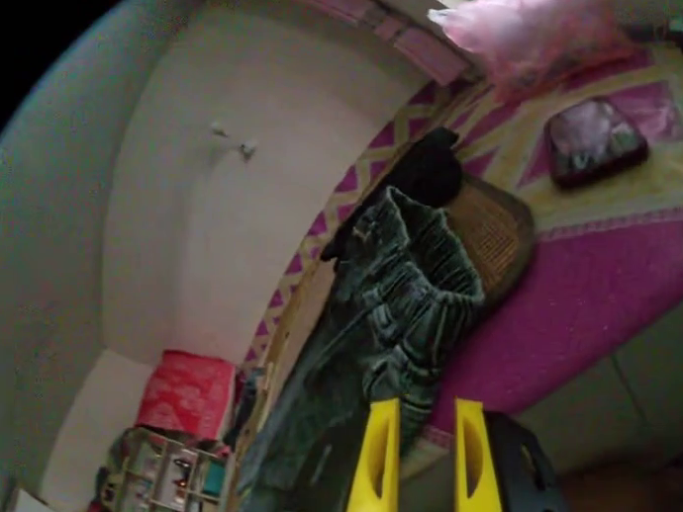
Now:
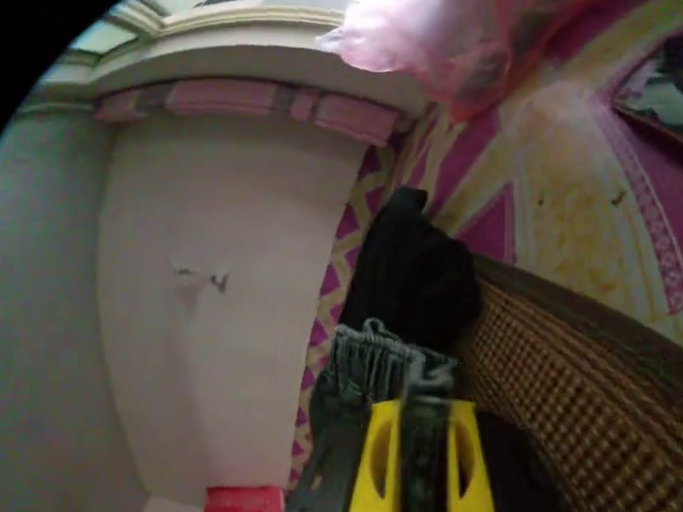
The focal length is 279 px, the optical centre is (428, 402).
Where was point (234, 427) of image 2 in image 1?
[209, 295]
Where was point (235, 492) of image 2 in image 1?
[190, 359]
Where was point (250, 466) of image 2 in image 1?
[213, 339]
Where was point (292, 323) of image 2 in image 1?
[299, 210]
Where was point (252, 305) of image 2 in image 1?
[268, 182]
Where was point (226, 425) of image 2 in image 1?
[202, 291]
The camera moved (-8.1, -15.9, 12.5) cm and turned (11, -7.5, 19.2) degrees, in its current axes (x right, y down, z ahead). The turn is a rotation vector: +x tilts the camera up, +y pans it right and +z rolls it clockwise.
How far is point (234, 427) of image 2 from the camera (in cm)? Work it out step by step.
Same point in image 1: (209, 295)
Lens distortion: too large to triangulate
Depth by eye ≈ 270.0 cm
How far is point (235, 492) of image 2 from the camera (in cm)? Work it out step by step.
Same point in image 1: (190, 359)
Lens distortion: too large to triangulate
Depth by eye ≈ 322.5 cm
